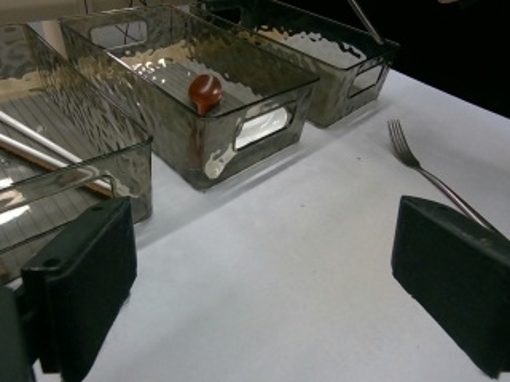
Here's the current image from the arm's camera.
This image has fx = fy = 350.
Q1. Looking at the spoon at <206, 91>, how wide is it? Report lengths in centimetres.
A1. About 3.8 centimetres.

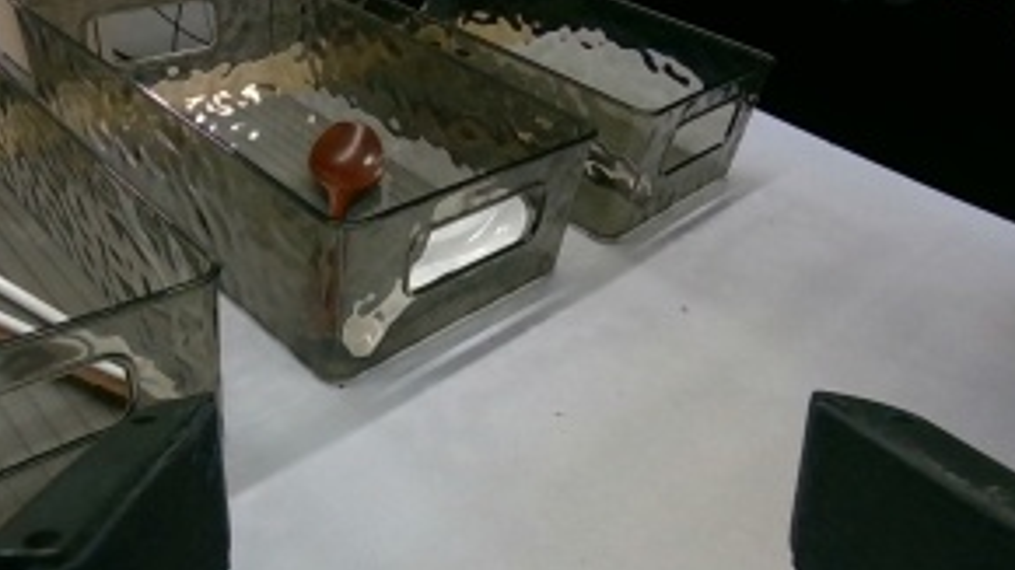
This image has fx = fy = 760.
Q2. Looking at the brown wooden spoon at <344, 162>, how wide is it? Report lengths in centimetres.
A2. About 4.0 centimetres.

